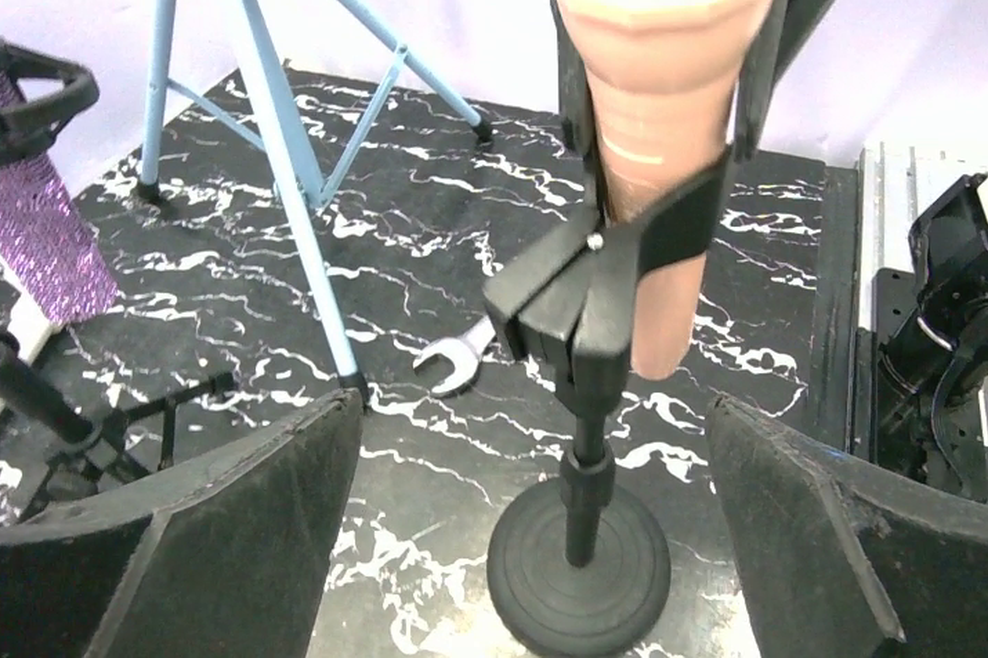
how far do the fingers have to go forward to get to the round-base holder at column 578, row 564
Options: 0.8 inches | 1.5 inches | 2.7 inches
1.5 inches
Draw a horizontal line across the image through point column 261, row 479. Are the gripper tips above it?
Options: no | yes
yes
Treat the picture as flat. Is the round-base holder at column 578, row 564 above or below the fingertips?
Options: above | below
below
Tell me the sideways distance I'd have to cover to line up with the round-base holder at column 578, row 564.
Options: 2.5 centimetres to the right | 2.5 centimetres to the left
2.5 centimetres to the right
